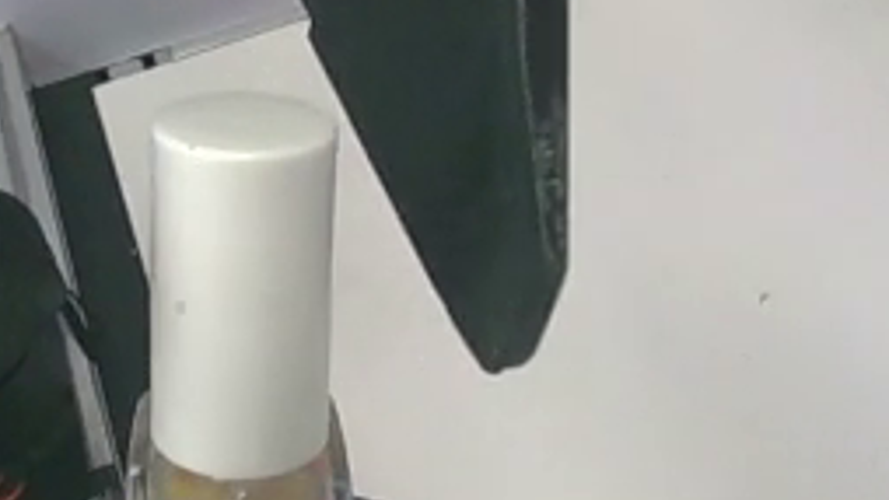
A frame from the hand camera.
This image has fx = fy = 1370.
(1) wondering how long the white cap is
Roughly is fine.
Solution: close to 3 centimetres
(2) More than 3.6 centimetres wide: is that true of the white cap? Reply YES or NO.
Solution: NO.
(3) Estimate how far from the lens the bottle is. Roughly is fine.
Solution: Close to 12 centimetres.
